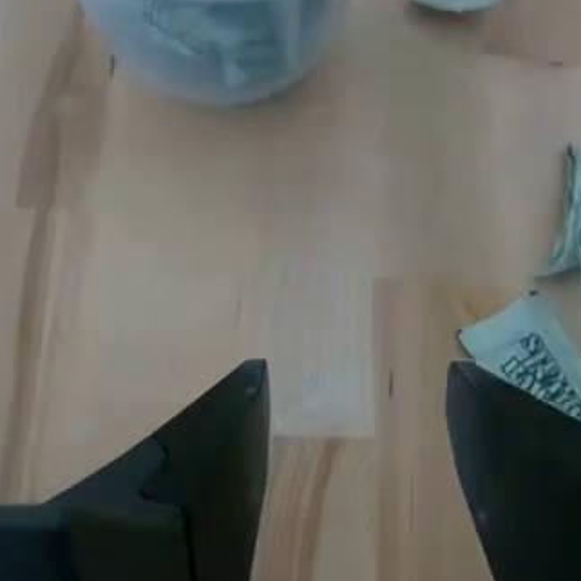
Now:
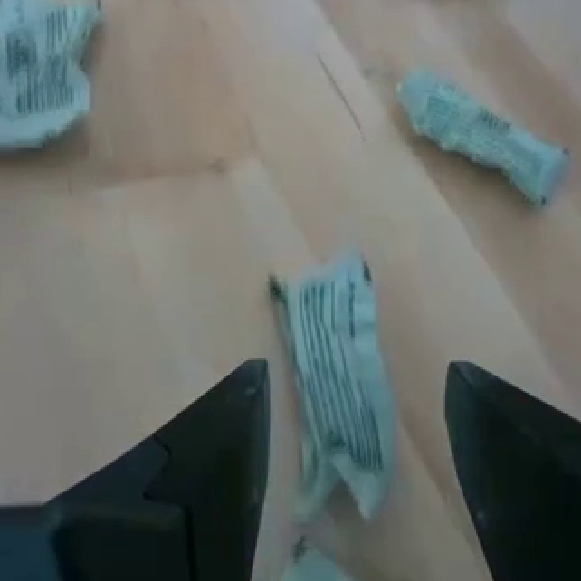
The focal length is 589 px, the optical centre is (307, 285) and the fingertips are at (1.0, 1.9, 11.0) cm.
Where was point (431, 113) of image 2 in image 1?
out of view
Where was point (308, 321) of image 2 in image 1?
out of view
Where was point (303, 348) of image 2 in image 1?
[579, 187]
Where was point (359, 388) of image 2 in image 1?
out of view
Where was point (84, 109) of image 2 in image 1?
out of view
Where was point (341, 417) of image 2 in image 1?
out of view
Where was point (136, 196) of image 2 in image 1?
[502, 65]
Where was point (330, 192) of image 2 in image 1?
out of view
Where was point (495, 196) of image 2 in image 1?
out of view
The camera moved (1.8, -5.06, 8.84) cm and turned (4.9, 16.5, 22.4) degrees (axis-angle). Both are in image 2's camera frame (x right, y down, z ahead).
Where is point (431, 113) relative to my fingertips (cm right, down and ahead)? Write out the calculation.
Same point in image 1: out of view, so can't triangulate
Depth ≈ 17.6 cm
Right of the camera = (x − centre x) × depth ÷ focal length = (431 − 307) × 17.6 ÷ 589 = 3.7 cm
Down from the camera = (y − centre y) × depth ÷ focal length = (113 − 285) × 17.6 ÷ 589 = -5.1 cm
Offset = (right, down, depth) − fingertips = (3.7, -5.1, 17.6) − (1.0, 1.9, 11.0) = (2.7, -7.0, 6.6) cm
If I closed now, would that point be between the fingertips? no
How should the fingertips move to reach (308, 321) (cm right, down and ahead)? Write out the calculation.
Same point in image 1: out of view, so can't triangulate
Depth ≈ 12.9 cm
Right of the camera = (x − centre x) × depth ÷ focal length = (308 − 307) × 12.9 ÷ 589 = 0.0 cm
Down from the camera = (y − centre y) × depth ÷ focal length = (321 − 285) × 12.9 ÷ 589 = 0.8 cm
Offset = (right, down, depth) − fingertips = (0.0, 0.8, 12.9) − (1.0, 1.9, 11.0) = (-1.0, -1.1, 1.9) cm
If I closed now, would that point be between the fingertips? no
